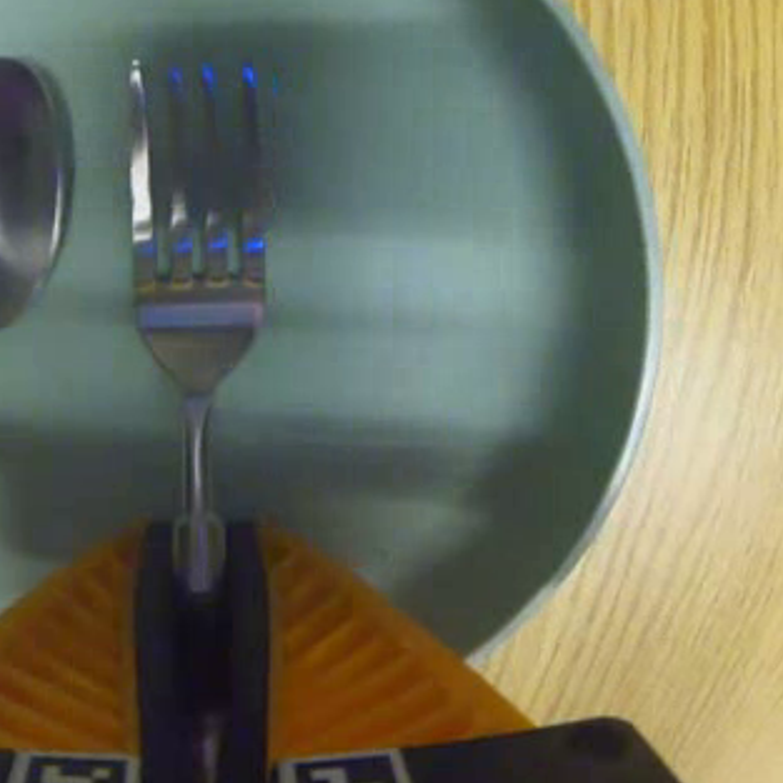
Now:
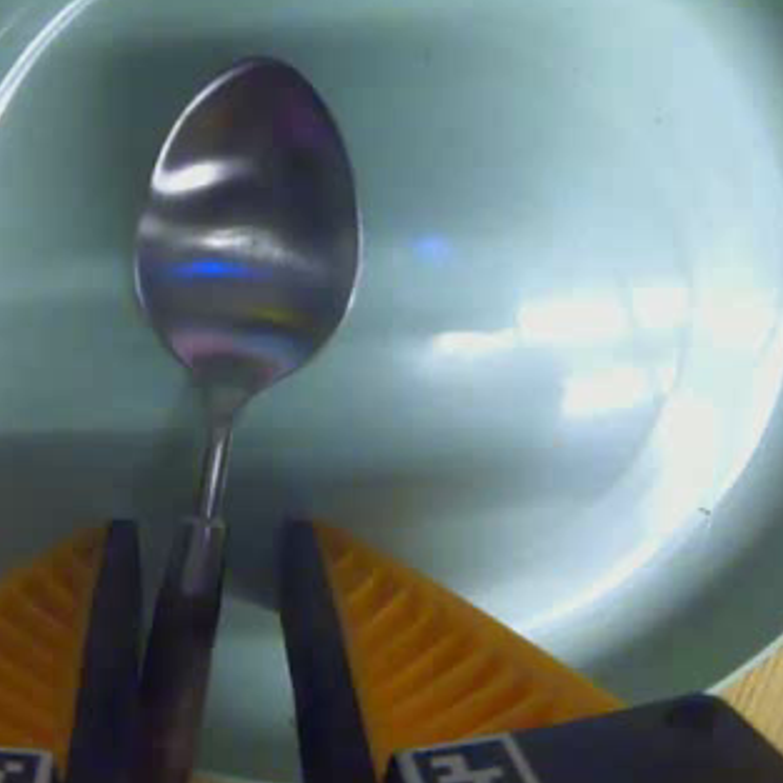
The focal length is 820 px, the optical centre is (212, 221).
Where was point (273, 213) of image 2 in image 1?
out of view
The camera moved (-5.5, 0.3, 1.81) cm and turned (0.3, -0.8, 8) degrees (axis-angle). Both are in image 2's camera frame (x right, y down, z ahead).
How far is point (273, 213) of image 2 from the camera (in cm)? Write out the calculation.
Same point in image 1: out of view, so can't triangulate
Depth ≈ 13.7 cm
